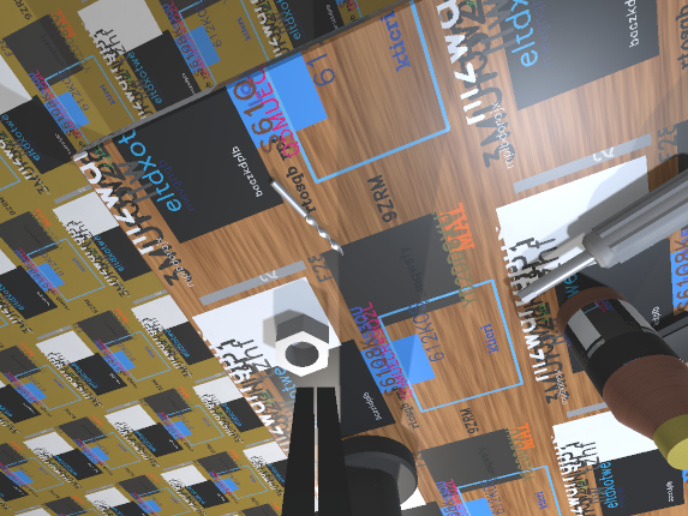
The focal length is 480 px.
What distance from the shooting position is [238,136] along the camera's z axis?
0.285 meters

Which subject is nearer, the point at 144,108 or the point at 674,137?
the point at 674,137

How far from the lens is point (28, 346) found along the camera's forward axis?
119.1 centimetres

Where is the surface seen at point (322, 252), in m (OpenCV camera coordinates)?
(-0.016, -0.004, 0.330)

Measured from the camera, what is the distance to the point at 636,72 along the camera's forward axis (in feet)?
0.909

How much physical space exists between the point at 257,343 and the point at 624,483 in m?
0.387

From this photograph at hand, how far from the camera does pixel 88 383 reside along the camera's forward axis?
1265mm

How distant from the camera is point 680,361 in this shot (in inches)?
11.52

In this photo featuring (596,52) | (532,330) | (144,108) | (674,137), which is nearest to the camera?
(596,52)

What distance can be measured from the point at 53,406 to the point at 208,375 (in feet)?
1.514

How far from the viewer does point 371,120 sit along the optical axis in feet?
0.932

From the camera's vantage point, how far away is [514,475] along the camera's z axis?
1.534ft

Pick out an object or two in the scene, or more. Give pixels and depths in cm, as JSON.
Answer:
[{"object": "screwdriver", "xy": [641, 225], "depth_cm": 30.2}, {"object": "bottle", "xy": [640, 377], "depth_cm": 28.6}, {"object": "nut", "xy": [301, 355], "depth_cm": 36.7}, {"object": "plug", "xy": [684, 336], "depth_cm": 37.1}]

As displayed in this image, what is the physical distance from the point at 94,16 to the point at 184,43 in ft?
0.513

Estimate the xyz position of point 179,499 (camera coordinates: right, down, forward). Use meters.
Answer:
(-0.540, 0.789, 1.547)

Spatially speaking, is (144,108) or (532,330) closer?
(532,330)

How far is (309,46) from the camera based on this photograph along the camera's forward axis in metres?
0.268

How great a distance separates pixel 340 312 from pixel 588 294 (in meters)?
0.178
